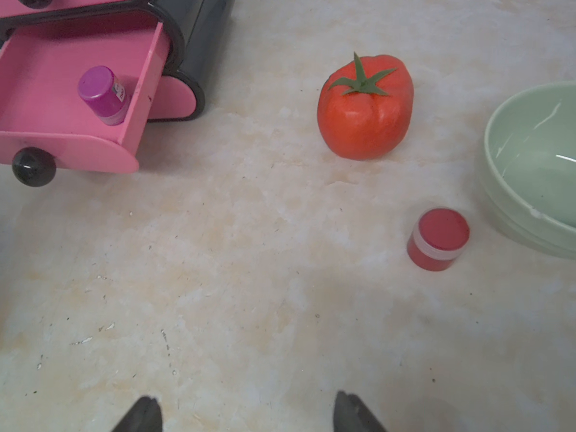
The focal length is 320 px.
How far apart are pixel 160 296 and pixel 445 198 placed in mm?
244

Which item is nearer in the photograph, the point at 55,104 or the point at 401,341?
the point at 401,341

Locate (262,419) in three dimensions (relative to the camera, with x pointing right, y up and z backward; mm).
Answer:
(-18, -126, -214)

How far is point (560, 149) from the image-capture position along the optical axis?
0.258 metres

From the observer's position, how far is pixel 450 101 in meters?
0.324

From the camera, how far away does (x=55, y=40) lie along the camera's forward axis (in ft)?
0.985

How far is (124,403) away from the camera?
22.3 cm

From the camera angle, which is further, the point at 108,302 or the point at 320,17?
the point at 320,17

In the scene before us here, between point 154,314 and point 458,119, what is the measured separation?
12.19 inches

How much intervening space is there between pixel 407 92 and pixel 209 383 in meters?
0.249

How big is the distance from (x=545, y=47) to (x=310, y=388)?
367mm

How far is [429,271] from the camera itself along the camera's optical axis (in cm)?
25.1

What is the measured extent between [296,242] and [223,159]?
4.45 inches

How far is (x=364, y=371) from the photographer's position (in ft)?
0.732

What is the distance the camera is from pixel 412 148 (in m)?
0.303

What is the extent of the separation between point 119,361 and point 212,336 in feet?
0.248

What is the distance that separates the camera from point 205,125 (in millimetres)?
343

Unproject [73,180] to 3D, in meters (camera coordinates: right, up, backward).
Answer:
(-0.235, 0.036, -0.326)

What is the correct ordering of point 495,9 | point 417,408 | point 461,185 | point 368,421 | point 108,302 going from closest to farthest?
point 368,421, point 417,408, point 108,302, point 461,185, point 495,9

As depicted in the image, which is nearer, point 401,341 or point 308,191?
point 401,341

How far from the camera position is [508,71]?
33.3cm

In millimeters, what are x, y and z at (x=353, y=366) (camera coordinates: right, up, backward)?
(42, -95, -225)

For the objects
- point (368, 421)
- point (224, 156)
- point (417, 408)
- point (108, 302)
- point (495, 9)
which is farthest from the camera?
point (495, 9)
